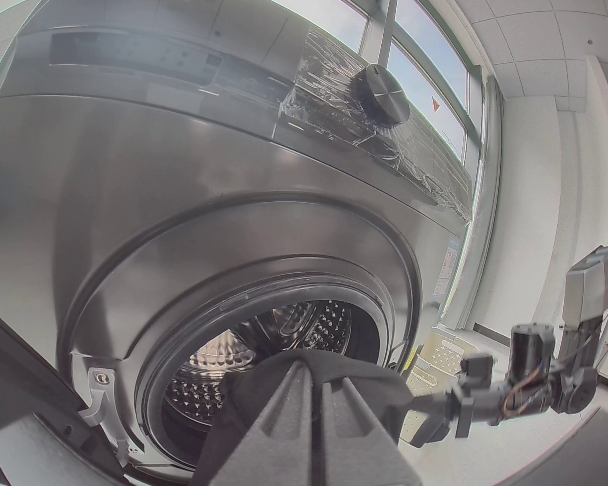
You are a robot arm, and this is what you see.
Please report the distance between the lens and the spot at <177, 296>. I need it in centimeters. 12.2
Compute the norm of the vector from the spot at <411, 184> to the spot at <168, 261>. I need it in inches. 8.8
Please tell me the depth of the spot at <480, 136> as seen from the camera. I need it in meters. 1.566
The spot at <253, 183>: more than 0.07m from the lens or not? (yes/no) yes
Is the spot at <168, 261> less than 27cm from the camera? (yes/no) yes
